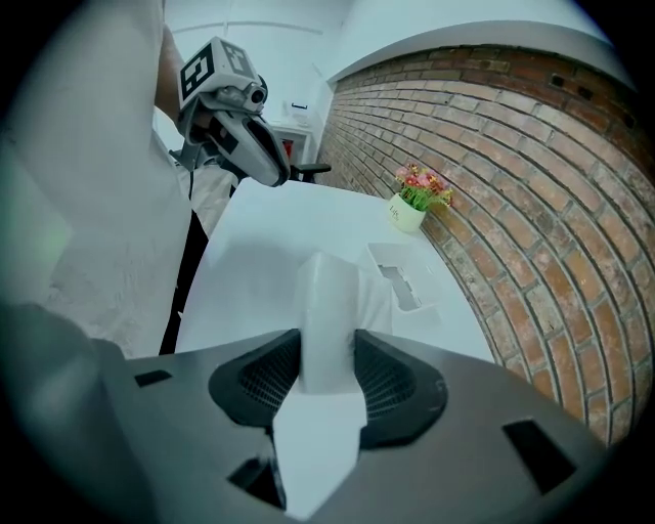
**Work out how far the spot at pixel (324, 266) is from the camera's viewpoint. [mm] Return JSON.**
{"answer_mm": 128}

**Distance of the spot at pixel (348, 250) from the lens in mm? Return JSON.**
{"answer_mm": 326}

**Please report the distance between the lens and the spot at pixel (380, 244). [mm] Return JSON.**
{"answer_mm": 258}

**Nearer to camera: the spot at pixel (215, 194), or the spot at pixel (231, 167)? Return JSON.**
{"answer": "spot at pixel (231, 167)"}

**Where along the depth axis is the spot at pixel (218, 197), counting from the camera in mm? Return JSON.**
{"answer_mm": 1517}

**Say the depth of the spot at pixel (342, 180). [mm] Return JSON.**
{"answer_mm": 1180}

**What's the spatial distance between the spot at pixel (218, 197) and the spot at pixel (342, 180) in mm? Return JSON.**
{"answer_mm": 1446}

